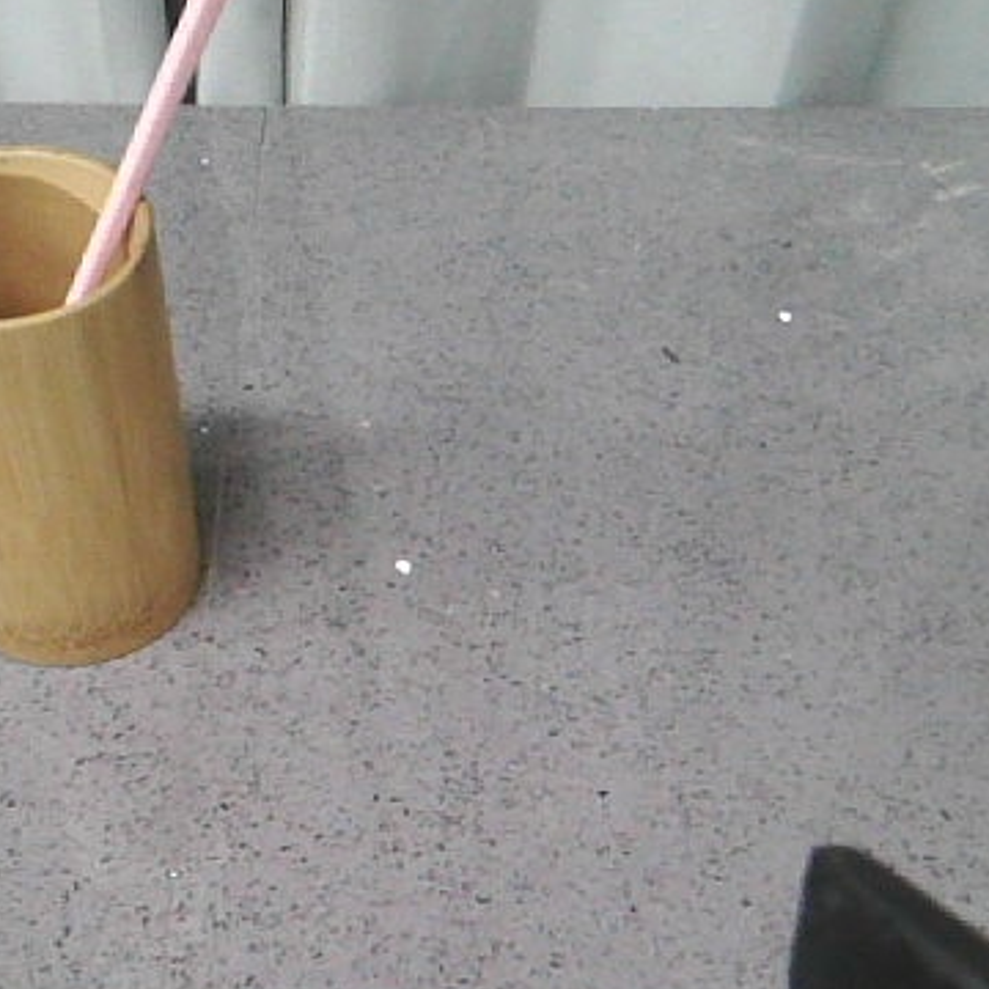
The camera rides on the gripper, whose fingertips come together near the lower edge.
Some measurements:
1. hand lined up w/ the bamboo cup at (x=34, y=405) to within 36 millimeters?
Nope
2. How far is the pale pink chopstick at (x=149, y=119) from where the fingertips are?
Roughly 27.3 centimeters
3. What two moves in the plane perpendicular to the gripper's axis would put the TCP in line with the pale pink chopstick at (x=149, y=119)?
5.8 centimeters left, 6.3 centimeters up
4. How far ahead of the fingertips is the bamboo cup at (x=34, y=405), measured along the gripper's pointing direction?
Roughly 22.7 centimeters
